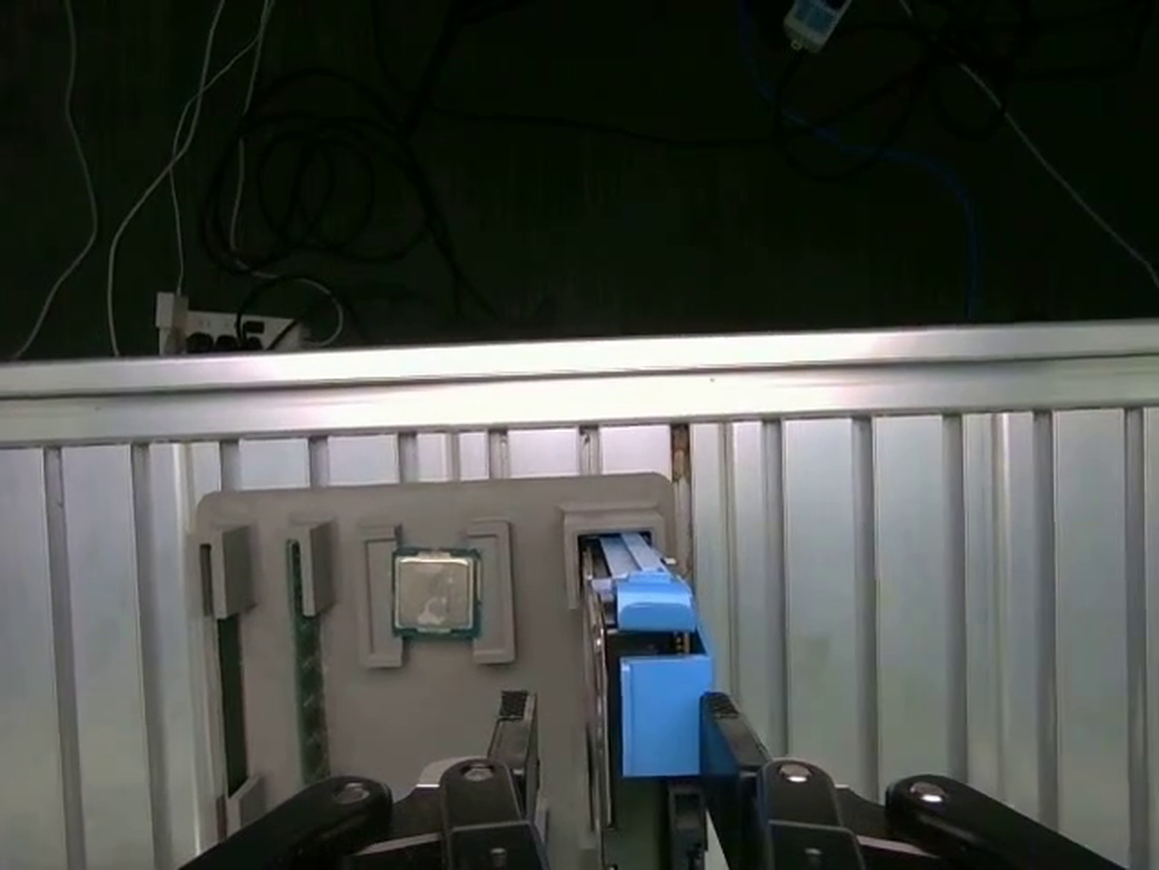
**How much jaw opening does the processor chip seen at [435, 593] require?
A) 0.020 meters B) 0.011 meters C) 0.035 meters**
C) 0.035 meters

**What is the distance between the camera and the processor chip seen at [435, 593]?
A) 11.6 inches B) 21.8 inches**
A) 11.6 inches

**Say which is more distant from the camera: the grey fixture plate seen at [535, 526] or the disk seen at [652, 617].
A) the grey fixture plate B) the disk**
A) the grey fixture plate

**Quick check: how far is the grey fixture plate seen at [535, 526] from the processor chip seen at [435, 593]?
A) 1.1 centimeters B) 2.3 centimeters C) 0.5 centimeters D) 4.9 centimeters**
D) 4.9 centimeters

